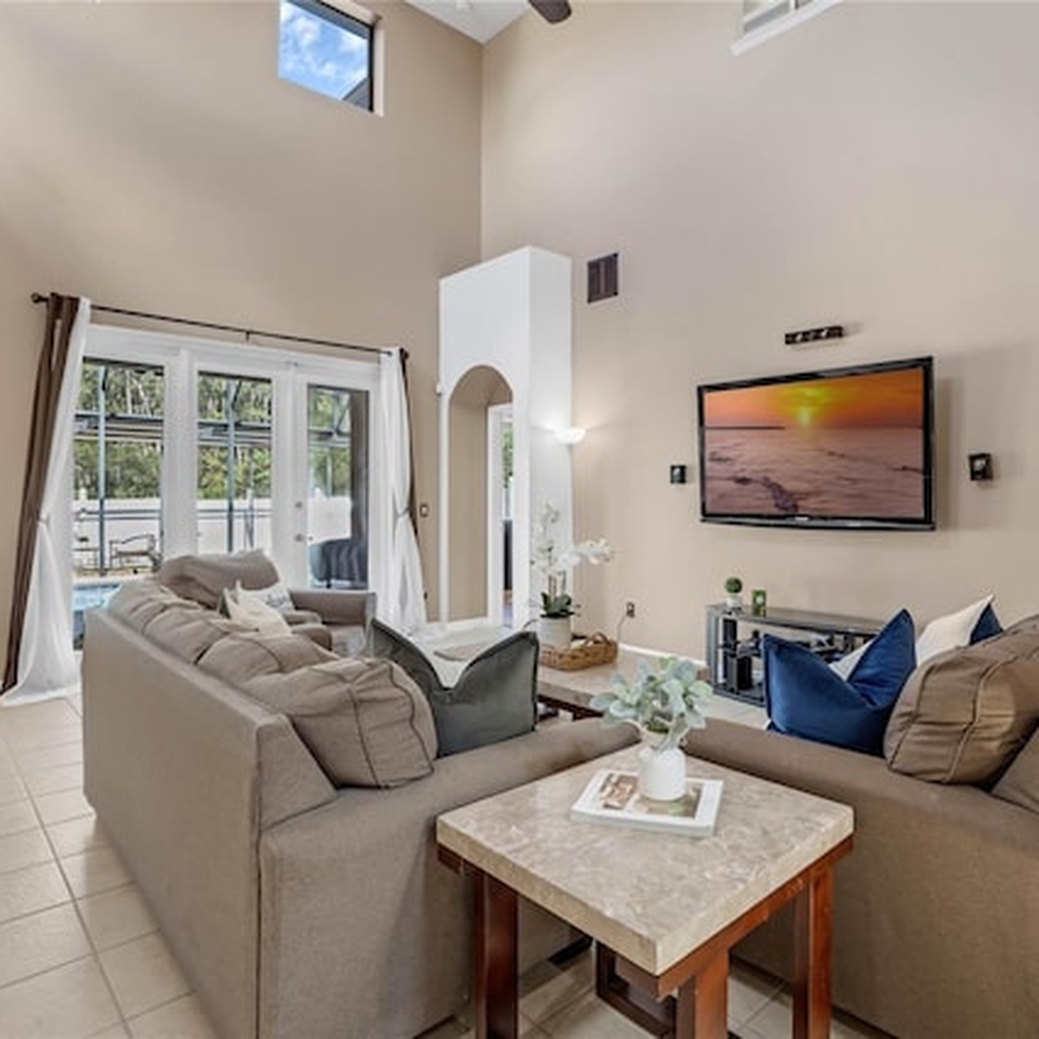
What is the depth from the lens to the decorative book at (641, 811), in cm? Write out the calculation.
Edges: (577, 798), (720, 809)
Physical size across the line of sight ≈ 29.9 cm
Size in pixels = √((720 − 577)² + (809 − 798)²) = 143 px
Focal length ≈ 740 px
Depth = focal length × physical size / size in pixels = 740 × 29.9 / 143 = 154.7 cm
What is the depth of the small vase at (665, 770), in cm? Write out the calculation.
Edges: (662, 747), (662, 801)
Physical size across the line of sight ≈ 11.5 cm
Size in pixels = 801 − 747 = 54 px
Depth = focal length × physical size / size in pixels = 740 × 11.5 / 54 = 157.6 cm
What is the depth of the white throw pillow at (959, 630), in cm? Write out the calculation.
Edges: (917, 665), (992, 597)
Physical size across the line of sight ≈ 36.5 cm
Size in pixels = √((992 − 917)² + (665 − 597)²) = 101 px
Depth = focal length × physical size / size in pixels = 740 × 36.5 / 101 = 267.4 cm
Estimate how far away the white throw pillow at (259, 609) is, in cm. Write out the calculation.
Edges: (223, 599), (290, 626)
Physical size across the line of sight ≈ 35.6 cm
Size in pixels = √((290 − 223)² + (626 − 599)²) = 72 px
Depth = focal length × physical size / size in pixels = 740 × 35.6 / 72 = 365.9 cm
